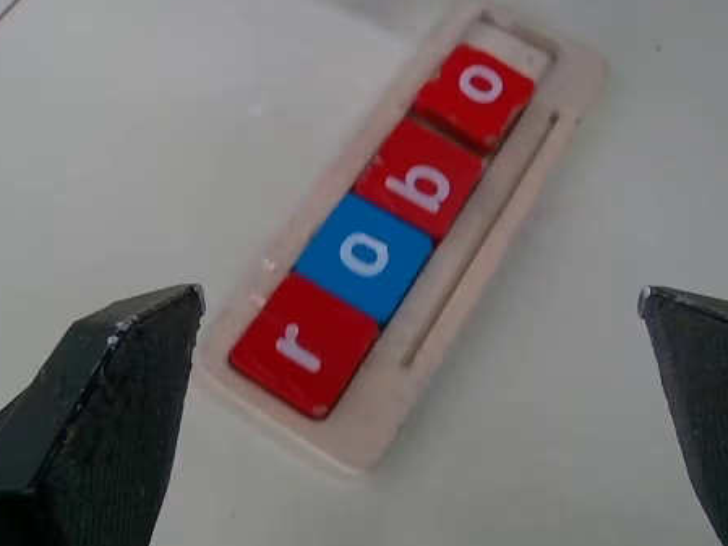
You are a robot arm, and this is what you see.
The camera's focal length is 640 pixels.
Now find how far the surface at x=571, y=182 is from the surface at x=393, y=307. (in cm) Tell me briefly.
Around 7.6 cm, point to point.
Which has more distance from the camera: the surface at x=380, y=20 or the surface at x=336, y=345? Tell me briefly.
The surface at x=380, y=20.
I'd like to know which is nearer the camera: the surface at x=381, y=2 or the surface at x=393, y=307. Answer in a sentence.
That would be the surface at x=393, y=307.
whats closer to the camera the surface at x=321, y=7 or the surface at x=185, y=319
Answer in a sentence.
It looks like the surface at x=185, y=319 is nearer.
